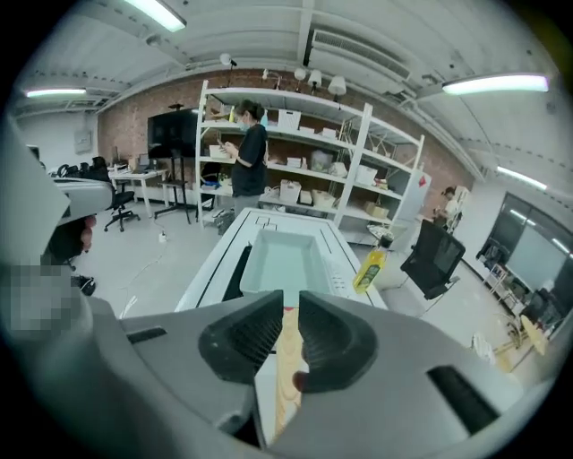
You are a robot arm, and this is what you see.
Tell me if the spot at pixel (176, 270) is farther away than the spot at pixel (188, 209). Return a boolean.
false

Depth check: is the spot at pixel (346, 145) in front of the spot at pixel (376, 305) from the camera's point of view? Return a boolean.
false

distance camera the spot at pixel (404, 304)
Use m. A rough figure will do.
1.3m

